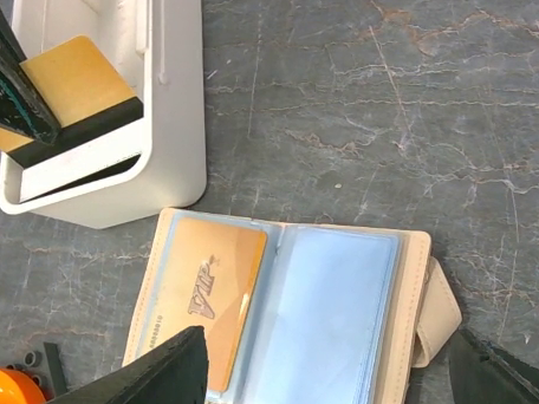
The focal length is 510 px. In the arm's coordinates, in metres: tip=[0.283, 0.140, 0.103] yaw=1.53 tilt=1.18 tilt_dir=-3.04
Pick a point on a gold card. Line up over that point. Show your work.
Gold card: pixel (215, 249)
Going straight down, the gripper lands at: (390, 363)
Error right in the image ≈ -0.094 m
Error up in the image ≈ 0.063 m
Image right, in the arm's axes = (cos(yaw), sin(yaw)) = (cos(1.53), sin(1.53)) = (0.041, 0.999)
Image up, in the arm's axes = (-sin(yaw), cos(yaw)) = (-0.999, 0.041)
Move = error right · image right + error up · image up = -0.094 · (0.041, 0.999) + 0.063 · (-0.999, 0.041) = (-0.067, -0.091) m
New position = tip + move = (0.283, 0.140) + (-0.067, -0.091) = (0.216, 0.049) m
Length of the move = √((-0.067)² + (-0.091)²) = 0.113 m
Lined up before moving (within 0.02 m)? 0.113 ≥ 0.02, so no
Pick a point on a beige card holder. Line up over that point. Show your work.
Beige card holder: pixel (424, 312)
Going straight down, the gripper lands at: (390, 363)
Error right in the image ≈ 0.016 m
Error up in the image ≈ 0.022 m
Image right, in the arm's axes = (cos(yaw), sin(yaw)) = (cos(1.53), sin(1.53)) = (0.041, 0.999)
Image up, in the arm's axes = (-sin(yaw), cos(yaw)) = (-0.999, 0.041)
Move = error right · image right + error up · image up = 0.016 · (0.041, 0.999) + 0.022 · (-0.999, 0.041) = (-0.021, 0.017) m
New position = tip + move = (0.283, 0.140) + (-0.021, 0.017) = (0.262, 0.157) m
Length of the move = √((-0.021)² + 0.017²) = 0.027 m
Lined up before moving (within 0.02 m)? 0.027 ≥ 0.02, so no
